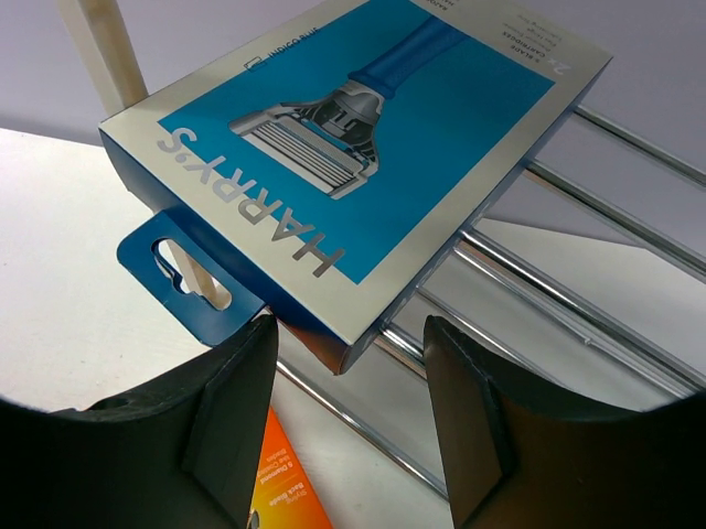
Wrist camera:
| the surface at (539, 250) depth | 42 centimetres |
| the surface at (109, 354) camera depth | 33 centimetres |
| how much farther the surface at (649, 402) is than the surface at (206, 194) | 20 centimetres |
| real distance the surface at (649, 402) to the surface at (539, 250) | 16 centimetres |
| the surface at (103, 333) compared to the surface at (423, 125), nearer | The surface at (423, 125) |
